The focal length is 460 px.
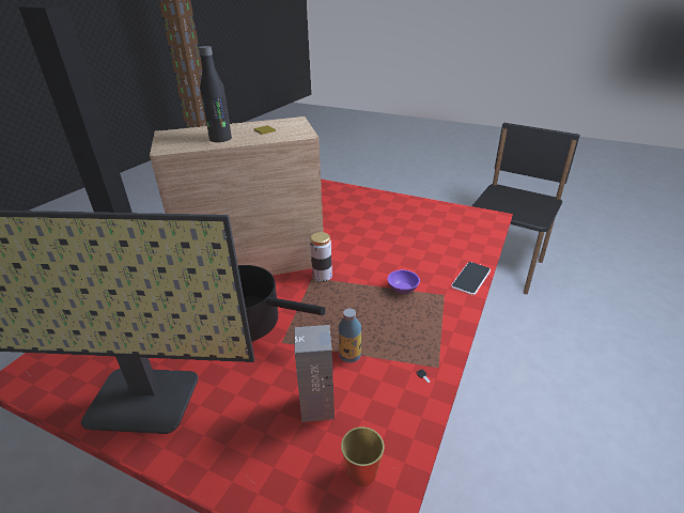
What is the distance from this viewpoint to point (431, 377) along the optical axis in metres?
1.10

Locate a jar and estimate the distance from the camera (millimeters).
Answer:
[321, 257], 1354 millimeters

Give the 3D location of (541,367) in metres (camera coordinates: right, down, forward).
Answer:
(0.979, 0.543, 2.244)

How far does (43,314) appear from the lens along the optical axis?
3.005ft

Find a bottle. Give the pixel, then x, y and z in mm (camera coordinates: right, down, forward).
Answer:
(350, 337), at (19, 192, 1090)

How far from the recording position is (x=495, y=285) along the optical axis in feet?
9.12

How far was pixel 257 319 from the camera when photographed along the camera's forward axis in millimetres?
1175

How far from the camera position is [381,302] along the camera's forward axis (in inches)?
52.24

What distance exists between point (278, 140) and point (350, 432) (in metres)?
0.76

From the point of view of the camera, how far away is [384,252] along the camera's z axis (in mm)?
1543

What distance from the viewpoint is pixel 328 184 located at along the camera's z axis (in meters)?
1.99

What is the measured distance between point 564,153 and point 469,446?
1.69 m

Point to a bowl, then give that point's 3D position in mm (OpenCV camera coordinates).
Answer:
(403, 281), at (188, 77, 1399)

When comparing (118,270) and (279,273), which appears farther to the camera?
(279,273)

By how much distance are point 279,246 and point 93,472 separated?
1.28 meters

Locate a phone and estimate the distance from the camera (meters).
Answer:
(470, 278), 1.403 meters

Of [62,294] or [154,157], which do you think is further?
[154,157]

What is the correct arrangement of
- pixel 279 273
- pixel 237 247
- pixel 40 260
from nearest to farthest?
pixel 40 260
pixel 237 247
pixel 279 273

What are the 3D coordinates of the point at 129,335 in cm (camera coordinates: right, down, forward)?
(-43.2, 16.0, 93.1)

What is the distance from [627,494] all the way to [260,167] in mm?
1795

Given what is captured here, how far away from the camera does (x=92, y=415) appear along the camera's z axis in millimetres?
1012
